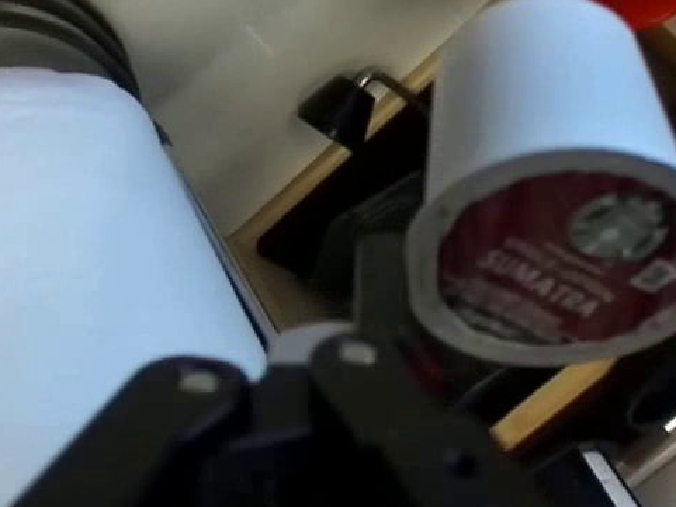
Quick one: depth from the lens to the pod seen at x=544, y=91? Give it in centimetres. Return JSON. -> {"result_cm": 14.8}
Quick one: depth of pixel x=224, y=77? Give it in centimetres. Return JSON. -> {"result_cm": 48.8}
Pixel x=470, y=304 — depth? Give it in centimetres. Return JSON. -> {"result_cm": 16.3}
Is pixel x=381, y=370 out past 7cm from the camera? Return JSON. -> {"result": true}
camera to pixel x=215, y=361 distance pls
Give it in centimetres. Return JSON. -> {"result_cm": 12.2}
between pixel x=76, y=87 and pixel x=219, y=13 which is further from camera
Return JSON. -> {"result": "pixel x=219, y=13"}
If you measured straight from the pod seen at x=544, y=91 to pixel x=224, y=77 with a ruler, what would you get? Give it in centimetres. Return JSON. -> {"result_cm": 35.5}
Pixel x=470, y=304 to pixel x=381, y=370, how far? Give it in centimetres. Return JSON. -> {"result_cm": 4.4}
